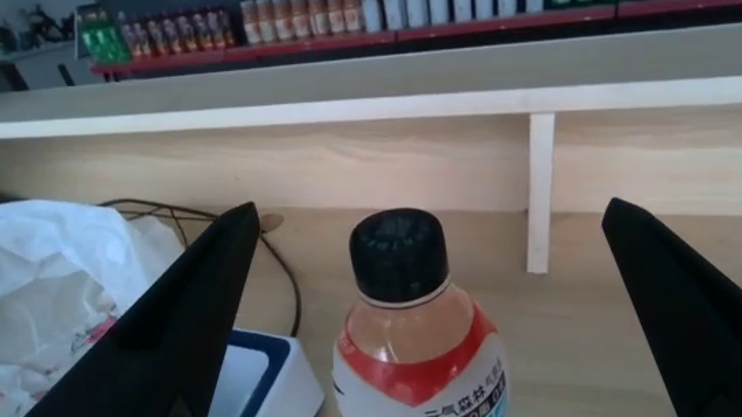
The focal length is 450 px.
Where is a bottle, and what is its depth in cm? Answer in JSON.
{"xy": [420, 356], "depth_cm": 13.2}
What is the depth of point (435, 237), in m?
0.126
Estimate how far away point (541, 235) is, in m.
0.392
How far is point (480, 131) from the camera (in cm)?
43.7
